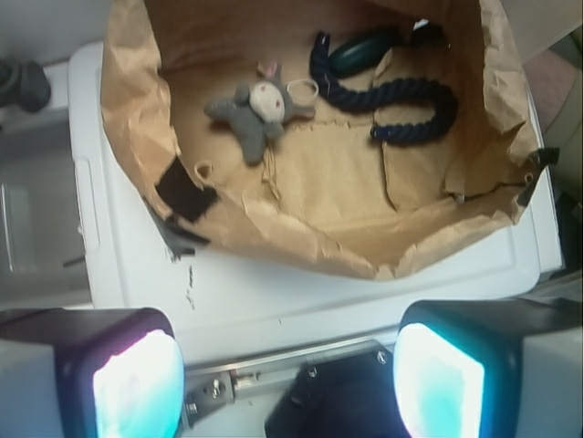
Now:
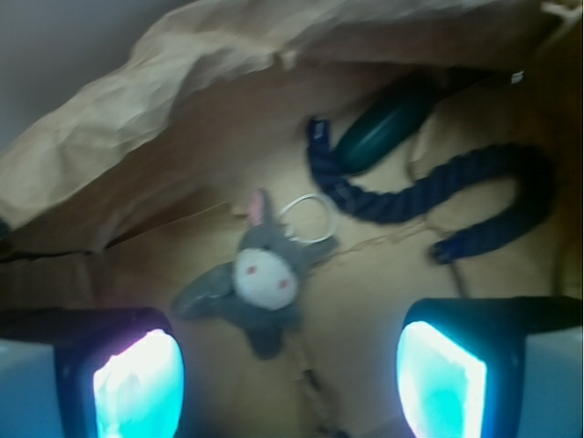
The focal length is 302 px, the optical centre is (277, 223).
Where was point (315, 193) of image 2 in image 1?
[308, 79]
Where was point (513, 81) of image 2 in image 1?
[448, 47]
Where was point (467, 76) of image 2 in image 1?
[422, 38]
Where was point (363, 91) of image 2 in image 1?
[356, 27]
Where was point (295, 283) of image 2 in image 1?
[284, 110]
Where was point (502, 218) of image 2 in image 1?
[417, 125]
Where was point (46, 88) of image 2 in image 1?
out of view
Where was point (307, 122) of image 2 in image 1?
[317, 34]
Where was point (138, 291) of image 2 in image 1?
[177, 106]
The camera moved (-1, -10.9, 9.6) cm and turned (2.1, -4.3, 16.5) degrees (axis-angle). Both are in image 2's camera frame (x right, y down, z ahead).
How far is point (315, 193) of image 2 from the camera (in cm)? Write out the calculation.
Match in image 1: (308, 79)
Lens distortion: small
With the camera's turn undone = (308, 79) rotated by (-2.1, 4.3, -16.5) degrees = (290, 85)
Parallax in y = 85 − 193 = -108 px
Pixels from centre = 85 − 223 = -138 px
Depth = (focal length × move down − pixels from centre × move ahead) ÷ parallax = (302 × (-10.9) − (-138) × 9.6) ÷ (-108) = (-3291.8 − (-1324.8)) ÷ (-108) = -1967 ÷ (-108) = 18.2 cm
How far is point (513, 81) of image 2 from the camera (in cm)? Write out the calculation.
Match in image 1: (448, 47)
Lens distortion: too large to triangulate
Estimated depth ≈ 15.3 cm
